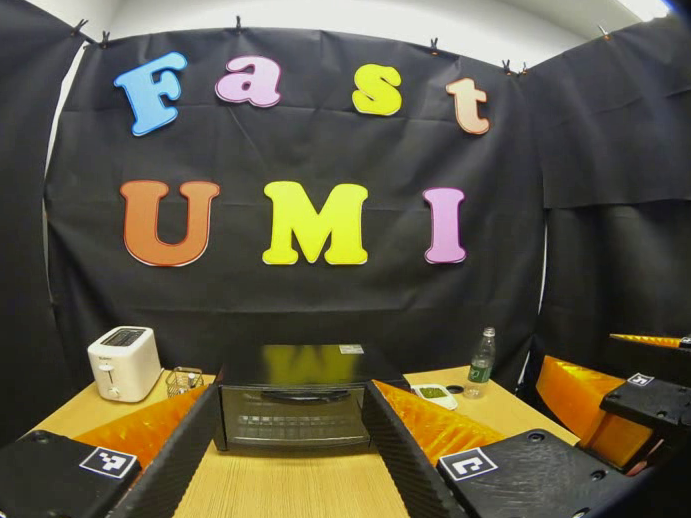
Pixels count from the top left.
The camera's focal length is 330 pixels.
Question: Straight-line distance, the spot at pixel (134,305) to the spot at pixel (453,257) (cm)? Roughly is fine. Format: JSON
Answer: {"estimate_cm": 103}

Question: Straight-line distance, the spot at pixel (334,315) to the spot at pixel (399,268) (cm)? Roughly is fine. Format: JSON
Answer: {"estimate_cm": 26}

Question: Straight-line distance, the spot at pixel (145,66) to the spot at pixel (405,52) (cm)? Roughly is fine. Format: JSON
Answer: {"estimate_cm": 98}

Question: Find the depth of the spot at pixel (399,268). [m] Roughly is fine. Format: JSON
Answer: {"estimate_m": 1.00}

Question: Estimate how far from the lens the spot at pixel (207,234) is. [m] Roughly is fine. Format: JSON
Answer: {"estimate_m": 0.88}

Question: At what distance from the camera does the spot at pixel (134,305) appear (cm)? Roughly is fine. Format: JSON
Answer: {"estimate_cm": 80}

